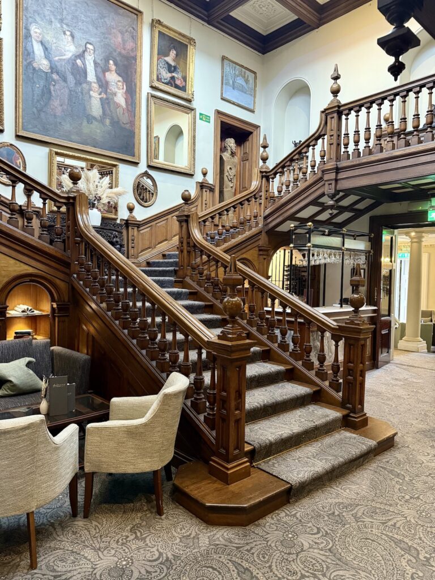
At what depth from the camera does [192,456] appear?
10.9 feet

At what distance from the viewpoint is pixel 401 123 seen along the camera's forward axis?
5.40m

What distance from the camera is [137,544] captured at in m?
2.46

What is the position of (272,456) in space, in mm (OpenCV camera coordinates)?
(455, 1376, 3328)

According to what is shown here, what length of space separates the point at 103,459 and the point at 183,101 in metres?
8.19

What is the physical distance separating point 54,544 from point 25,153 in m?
6.05

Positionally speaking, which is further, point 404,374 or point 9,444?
point 404,374

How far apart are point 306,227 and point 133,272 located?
143 inches

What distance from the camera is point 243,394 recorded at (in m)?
2.96

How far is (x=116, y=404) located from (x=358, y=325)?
233 centimetres

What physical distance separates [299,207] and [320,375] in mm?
3283

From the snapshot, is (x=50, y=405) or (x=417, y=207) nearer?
(x=50, y=405)

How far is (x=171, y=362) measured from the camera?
3576 millimetres

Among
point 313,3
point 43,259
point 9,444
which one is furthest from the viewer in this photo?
point 313,3

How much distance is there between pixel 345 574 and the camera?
2.23 meters

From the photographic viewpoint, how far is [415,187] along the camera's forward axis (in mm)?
6516

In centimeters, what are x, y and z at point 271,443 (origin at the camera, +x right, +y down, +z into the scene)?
(44, 126, 329)

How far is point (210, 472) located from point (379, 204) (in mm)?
6574

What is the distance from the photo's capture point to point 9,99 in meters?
6.47

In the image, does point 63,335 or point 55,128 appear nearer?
point 63,335

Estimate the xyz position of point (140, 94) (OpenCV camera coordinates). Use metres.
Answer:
(-1.56, -3.95, 8.16)

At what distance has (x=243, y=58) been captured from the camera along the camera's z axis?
1026 centimetres

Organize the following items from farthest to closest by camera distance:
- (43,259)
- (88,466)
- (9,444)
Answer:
(43,259), (88,466), (9,444)
